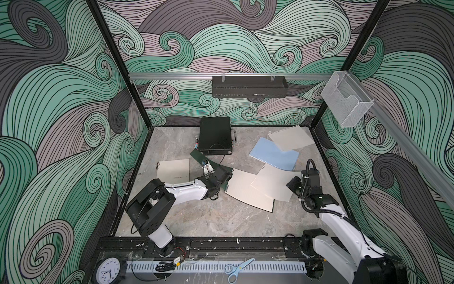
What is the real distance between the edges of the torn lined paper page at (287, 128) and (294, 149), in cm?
18.0
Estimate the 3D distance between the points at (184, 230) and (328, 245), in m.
0.585
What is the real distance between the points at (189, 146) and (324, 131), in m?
0.907
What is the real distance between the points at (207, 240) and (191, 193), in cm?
35.5
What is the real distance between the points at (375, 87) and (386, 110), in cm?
12.7
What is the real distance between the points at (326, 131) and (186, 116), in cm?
96.0
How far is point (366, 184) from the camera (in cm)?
81.9
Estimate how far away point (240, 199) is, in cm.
88.0
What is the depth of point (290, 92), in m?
1.072
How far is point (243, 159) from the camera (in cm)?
106.1
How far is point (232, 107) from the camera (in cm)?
115.9
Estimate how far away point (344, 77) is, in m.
0.917
